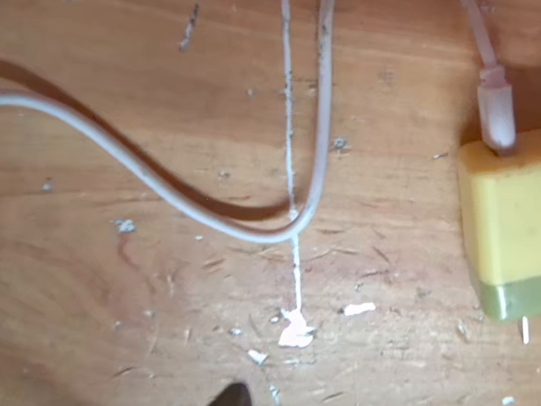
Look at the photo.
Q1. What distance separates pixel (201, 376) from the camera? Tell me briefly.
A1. Pixel (201, 376) sits about 17.5 cm away.

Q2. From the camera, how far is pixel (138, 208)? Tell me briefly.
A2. That's 15.6 cm.

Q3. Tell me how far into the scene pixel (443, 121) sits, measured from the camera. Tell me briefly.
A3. Depth: 13.5 cm.

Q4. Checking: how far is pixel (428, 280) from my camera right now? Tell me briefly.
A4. Depth: 15.5 cm.

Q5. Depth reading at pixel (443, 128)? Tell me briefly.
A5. It's 13.6 cm away.

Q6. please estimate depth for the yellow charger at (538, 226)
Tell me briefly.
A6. 11.6 cm, roughly.

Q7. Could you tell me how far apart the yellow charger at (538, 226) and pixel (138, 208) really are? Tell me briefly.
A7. Approximately 11.2 cm.

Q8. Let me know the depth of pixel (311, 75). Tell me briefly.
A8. Around 13.6 cm.

